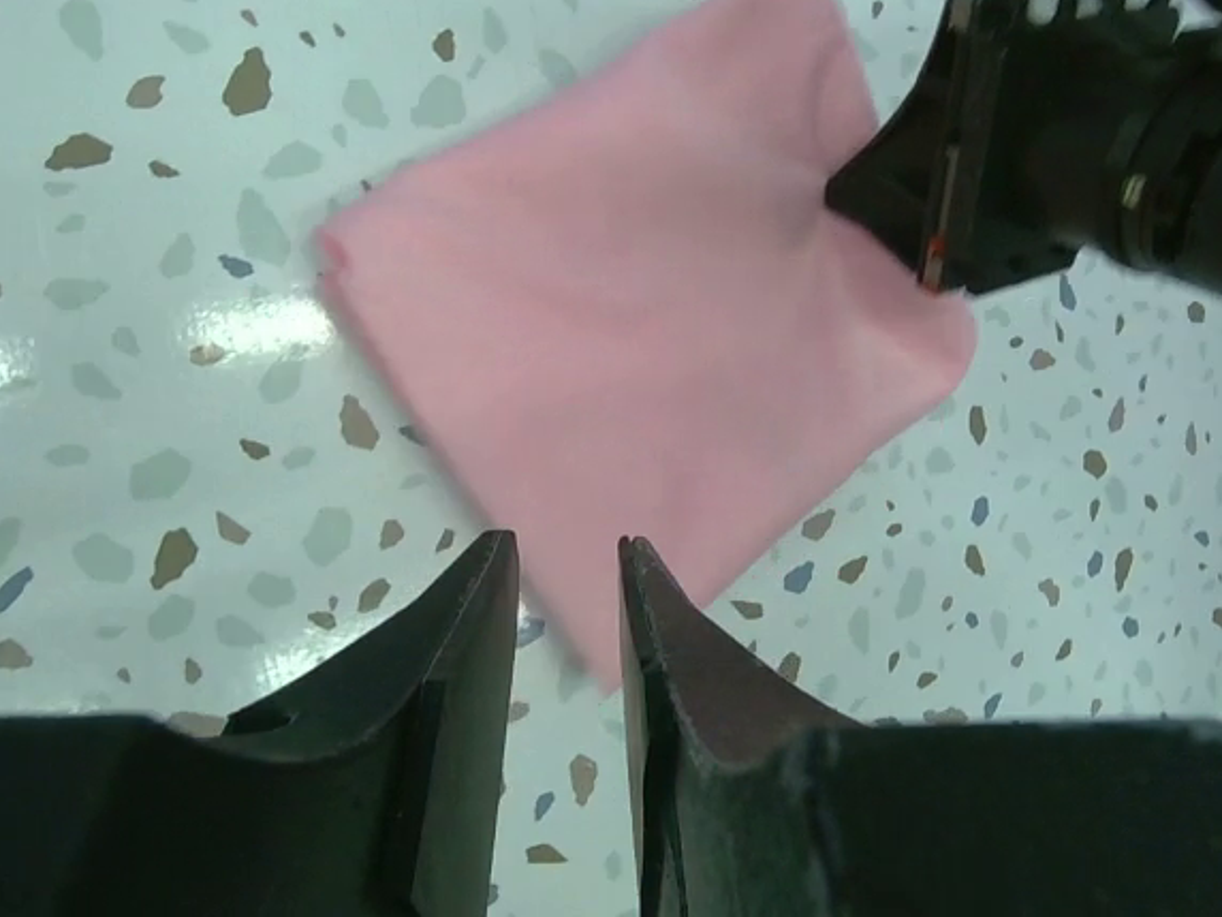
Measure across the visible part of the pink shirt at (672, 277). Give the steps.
Real span: about 20.2 cm
Opposite edges: (547, 103), (828, 493)
Span in pixels = sqrt((828 - 547)^2 + (493 - 103)^2) = 481 px
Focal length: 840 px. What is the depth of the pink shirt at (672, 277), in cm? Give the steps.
Depth = focal length * real span / span in pixels = 840 * 20.2 / 481 = 35.3 cm
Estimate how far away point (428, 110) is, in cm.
31.2
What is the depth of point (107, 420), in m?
0.267
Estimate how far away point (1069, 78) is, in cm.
23.1
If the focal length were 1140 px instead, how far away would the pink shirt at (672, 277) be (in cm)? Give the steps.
Depth = focal length * real span / span in pixels = 1140 * 20.2 / 481 = 47.9 cm
